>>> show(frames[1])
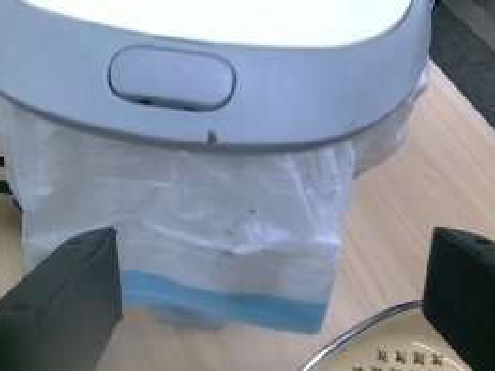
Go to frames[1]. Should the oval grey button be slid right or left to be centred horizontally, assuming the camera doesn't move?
right
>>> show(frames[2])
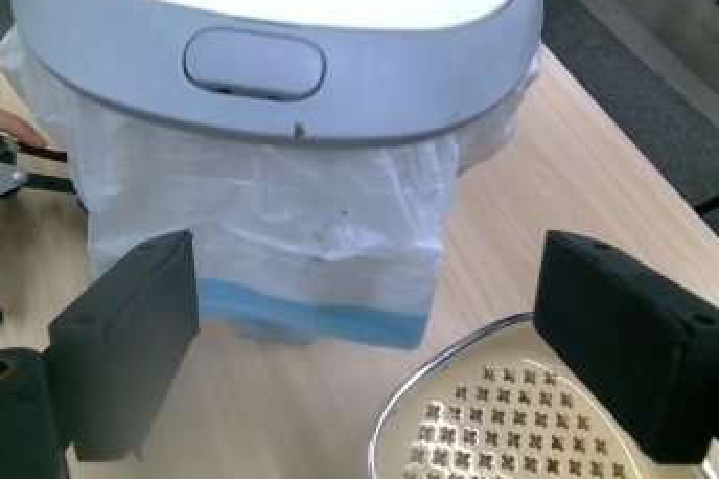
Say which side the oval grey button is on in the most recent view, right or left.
left
